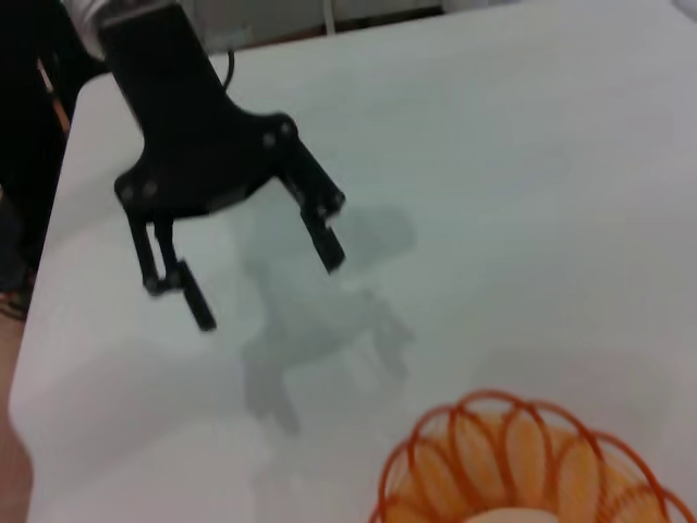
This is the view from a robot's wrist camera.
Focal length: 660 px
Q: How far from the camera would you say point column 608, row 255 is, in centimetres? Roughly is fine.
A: The camera is 45cm from point column 608, row 255.
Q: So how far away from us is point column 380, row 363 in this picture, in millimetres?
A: I'd estimate 401mm.
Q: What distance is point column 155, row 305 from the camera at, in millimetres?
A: I'd estimate 445mm.
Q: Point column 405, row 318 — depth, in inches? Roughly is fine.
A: Approximately 17in.
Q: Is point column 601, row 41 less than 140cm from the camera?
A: Yes.
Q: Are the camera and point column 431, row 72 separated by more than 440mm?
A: Yes.
